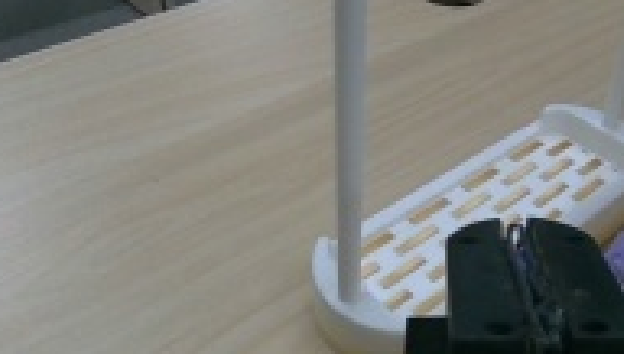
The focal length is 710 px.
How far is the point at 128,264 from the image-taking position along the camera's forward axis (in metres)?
0.295

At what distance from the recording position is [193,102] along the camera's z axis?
1.245 feet

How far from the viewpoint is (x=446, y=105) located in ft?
1.210

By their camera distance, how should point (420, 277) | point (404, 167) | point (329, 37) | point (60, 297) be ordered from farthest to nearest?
point (329, 37)
point (404, 167)
point (60, 297)
point (420, 277)

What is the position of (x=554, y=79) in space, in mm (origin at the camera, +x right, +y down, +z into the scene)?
(136, -56, 384)

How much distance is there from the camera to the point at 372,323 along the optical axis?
232 mm

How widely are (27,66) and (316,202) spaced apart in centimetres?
18.9

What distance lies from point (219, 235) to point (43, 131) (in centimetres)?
11.6

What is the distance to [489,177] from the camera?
1.003 ft

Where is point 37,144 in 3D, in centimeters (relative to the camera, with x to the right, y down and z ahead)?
(-12.2, -1.4, 35.8)

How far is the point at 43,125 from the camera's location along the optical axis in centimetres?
37.0

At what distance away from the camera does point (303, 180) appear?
0.329 m

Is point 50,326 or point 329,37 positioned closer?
point 50,326

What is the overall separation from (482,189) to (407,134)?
0.063 m

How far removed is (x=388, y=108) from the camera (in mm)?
369

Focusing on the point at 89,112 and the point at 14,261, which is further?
the point at 89,112

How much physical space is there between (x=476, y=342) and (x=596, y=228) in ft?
0.722

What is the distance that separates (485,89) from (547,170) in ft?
0.285

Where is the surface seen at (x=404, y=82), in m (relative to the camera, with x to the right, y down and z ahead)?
(0.052, -0.051, 0.387)

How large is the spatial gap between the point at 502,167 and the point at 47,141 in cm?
21.1

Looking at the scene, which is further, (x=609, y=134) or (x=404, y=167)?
(x=404, y=167)

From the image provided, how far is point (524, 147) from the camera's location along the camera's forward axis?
12.64 inches

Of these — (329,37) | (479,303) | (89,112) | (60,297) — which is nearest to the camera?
(479,303)
